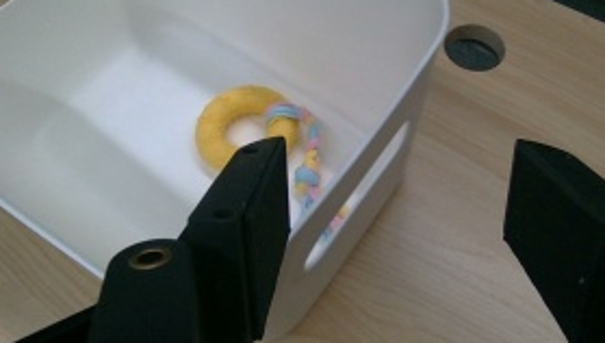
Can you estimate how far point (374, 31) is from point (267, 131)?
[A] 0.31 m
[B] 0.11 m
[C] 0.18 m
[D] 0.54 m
B
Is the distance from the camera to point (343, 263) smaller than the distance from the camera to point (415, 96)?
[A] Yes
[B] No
B
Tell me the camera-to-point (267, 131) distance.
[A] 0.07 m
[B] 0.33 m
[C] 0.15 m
B
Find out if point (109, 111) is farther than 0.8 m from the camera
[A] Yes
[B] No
B
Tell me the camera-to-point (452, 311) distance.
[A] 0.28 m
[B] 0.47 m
A
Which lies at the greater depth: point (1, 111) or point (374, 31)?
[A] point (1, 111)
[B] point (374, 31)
A
